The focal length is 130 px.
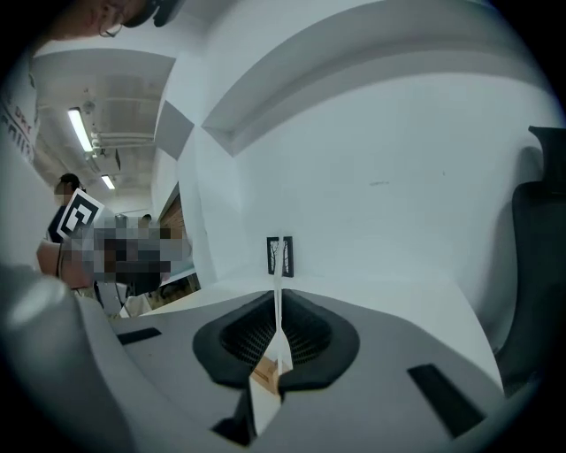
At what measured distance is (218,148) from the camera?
1.854 feet

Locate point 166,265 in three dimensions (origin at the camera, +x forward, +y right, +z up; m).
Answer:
(0.162, -0.174, -0.060)

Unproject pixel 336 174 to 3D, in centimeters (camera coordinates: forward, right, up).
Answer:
(35.8, 15.9, 14.8)

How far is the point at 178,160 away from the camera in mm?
707

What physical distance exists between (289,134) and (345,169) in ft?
0.775

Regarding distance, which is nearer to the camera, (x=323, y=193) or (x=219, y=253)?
(x=323, y=193)

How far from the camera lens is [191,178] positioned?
1.806ft

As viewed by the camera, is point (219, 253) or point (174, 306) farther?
point (219, 253)

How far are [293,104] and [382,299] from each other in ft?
2.235

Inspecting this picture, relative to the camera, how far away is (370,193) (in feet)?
1.022

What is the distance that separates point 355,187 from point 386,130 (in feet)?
0.578

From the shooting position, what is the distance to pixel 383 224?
30.5cm

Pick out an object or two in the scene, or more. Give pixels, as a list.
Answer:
- card [266, 375]

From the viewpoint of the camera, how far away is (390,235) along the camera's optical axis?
29.7 centimetres

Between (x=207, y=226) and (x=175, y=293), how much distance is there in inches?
86.88

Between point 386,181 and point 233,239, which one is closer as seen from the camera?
point 386,181

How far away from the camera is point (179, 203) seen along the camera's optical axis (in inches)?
58.23

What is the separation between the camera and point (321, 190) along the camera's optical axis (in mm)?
395
